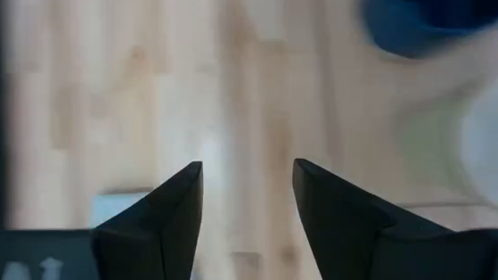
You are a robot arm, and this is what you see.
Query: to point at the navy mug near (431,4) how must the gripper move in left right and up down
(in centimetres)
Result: Right 22.2 cm / up 7.1 cm.
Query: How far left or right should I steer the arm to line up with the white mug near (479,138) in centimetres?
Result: Right 24.1 cm.
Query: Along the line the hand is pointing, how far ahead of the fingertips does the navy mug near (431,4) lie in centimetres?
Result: ~24.4 cm.
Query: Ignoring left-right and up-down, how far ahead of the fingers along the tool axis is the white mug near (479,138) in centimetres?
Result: ~15.9 cm.
